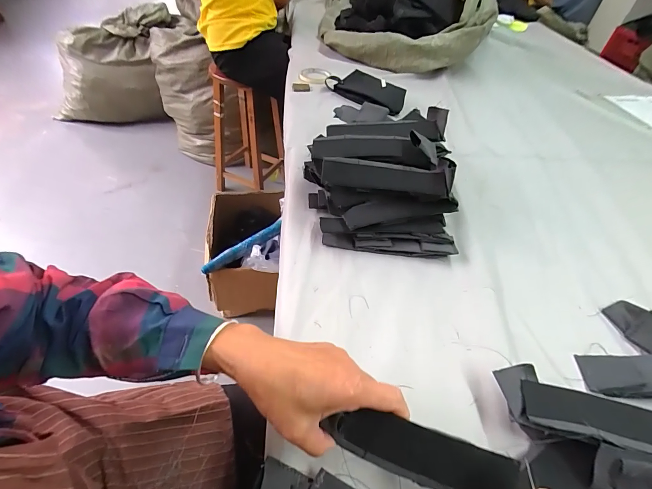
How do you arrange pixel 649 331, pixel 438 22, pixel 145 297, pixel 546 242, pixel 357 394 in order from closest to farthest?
1. pixel 357 394
2. pixel 145 297
3. pixel 649 331
4. pixel 546 242
5. pixel 438 22

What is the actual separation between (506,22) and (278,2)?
44.39 inches

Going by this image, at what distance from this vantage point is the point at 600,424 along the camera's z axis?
0.981ft

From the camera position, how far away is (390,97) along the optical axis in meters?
0.83

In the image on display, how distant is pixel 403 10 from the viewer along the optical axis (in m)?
1.03

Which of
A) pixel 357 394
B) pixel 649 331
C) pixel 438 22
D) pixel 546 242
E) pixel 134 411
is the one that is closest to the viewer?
pixel 357 394

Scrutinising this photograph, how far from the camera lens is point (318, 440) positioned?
25.6 centimetres

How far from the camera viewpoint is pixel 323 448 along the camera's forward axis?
0.854ft

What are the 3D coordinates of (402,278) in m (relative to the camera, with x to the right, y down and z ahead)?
(0.107, 0.048, 0.460)

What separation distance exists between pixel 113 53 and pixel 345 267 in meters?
2.19

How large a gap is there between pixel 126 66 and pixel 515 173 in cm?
219.7

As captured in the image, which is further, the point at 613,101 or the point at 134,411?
the point at 613,101

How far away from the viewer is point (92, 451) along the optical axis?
0.33 meters

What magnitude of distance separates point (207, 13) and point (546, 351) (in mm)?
1343

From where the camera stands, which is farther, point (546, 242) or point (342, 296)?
point (546, 242)

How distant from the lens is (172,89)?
1.68 meters

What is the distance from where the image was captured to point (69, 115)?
6.762 feet

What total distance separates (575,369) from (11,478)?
0.51m

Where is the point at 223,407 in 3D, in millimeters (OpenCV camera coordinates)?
(-128, 203, 411)

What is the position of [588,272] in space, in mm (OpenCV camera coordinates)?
(406, 42, 509)

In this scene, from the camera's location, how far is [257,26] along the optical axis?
1150 millimetres

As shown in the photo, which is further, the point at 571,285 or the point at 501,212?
the point at 501,212

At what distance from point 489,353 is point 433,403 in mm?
99
